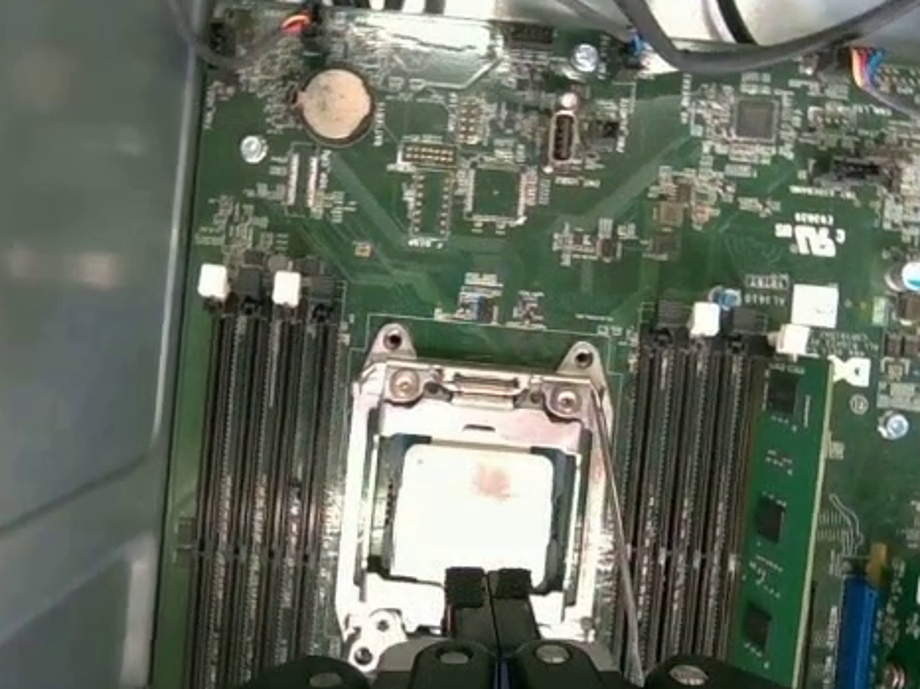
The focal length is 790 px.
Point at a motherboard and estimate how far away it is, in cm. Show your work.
Location: (587, 316)
Opposite edges: (614, 652), (636, 46)
Size in pixels = sqrt((636 - 614)^2 + (652 - 46)^2) = 606 px
Real size ≈ 17.2 cm
Distance = focal length * real size / size in pixels = 790 * 17.2 / 606 = 22.4 cm
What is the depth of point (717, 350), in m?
0.222
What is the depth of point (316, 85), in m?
0.225
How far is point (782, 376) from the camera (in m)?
0.211
